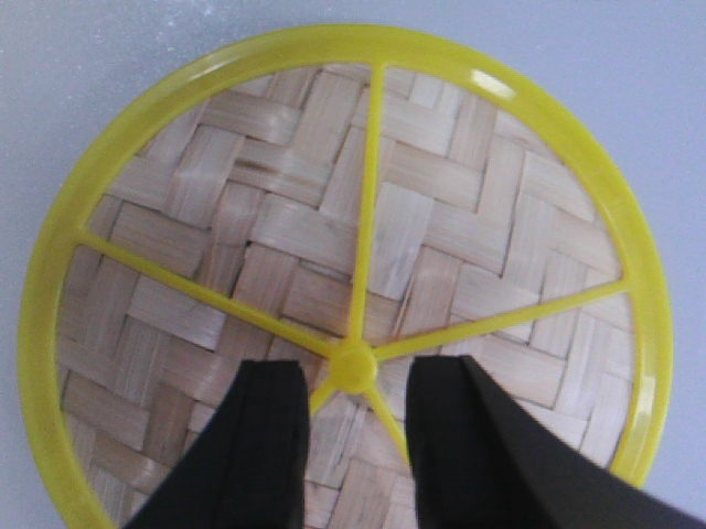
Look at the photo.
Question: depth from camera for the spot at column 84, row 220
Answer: 18 cm

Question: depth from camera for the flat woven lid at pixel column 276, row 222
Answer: 17 cm

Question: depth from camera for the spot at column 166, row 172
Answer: 18 cm

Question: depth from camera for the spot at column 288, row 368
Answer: 11 cm

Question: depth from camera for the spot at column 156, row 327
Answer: 17 cm

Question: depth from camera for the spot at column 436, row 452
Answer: 9 cm

